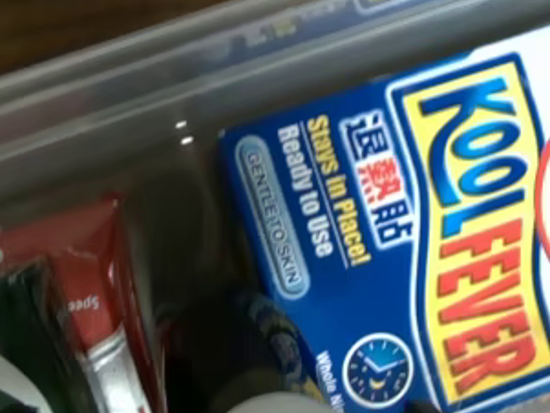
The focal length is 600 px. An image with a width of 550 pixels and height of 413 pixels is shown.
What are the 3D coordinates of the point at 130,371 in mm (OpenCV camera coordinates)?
(-36, 41, 144)

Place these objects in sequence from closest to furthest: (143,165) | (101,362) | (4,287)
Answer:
(4,287), (101,362), (143,165)

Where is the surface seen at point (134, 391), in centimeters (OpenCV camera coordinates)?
(-3.5, 4.6, 14.4)

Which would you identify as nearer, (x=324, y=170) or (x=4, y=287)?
(x=4, y=287)

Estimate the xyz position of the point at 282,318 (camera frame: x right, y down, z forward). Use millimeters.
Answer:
(1, 28, 146)

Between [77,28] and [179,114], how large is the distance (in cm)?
4.1

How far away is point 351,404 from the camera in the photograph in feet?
0.548

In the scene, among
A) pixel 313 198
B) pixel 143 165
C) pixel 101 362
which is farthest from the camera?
pixel 143 165

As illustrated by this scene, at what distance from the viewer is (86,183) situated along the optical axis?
18.1cm

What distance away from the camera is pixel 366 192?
16.6 centimetres

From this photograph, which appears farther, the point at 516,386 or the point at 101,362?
the point at 516,386

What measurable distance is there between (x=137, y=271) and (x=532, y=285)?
0.382ft

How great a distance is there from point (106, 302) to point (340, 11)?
0.119 m

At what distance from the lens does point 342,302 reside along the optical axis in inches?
6.51

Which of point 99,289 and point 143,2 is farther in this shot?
point 143,2

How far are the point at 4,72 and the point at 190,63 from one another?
5.8cm

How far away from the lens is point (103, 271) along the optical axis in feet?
0.467

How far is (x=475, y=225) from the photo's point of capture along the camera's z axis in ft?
0.570

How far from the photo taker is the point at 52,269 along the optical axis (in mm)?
133

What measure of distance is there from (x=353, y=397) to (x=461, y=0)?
13.2cm

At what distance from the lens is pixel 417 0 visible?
0.201 meters

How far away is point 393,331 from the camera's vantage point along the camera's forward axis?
16.9 centimetres

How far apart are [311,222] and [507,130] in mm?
62
